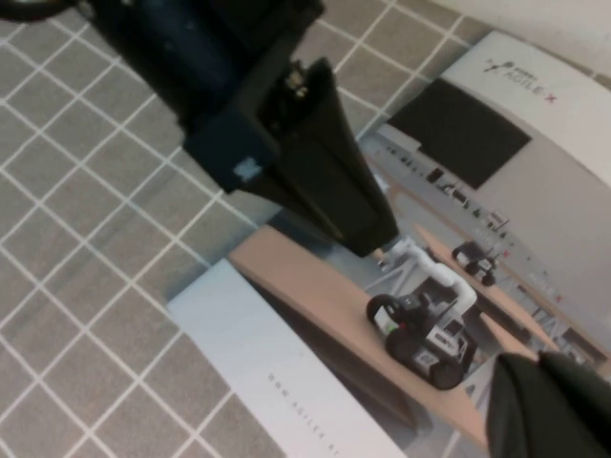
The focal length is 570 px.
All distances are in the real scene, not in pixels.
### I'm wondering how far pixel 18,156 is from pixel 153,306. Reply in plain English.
About 16.7 centimeters apart.

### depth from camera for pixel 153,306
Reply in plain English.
Roughly 36.3 centimeters.

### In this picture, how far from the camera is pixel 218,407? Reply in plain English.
Maybe 33.1 centimeters.

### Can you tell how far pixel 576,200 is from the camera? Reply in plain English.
I'd estimate 34.9 centimeters.

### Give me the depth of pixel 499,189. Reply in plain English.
That's 35.6 centimeters.

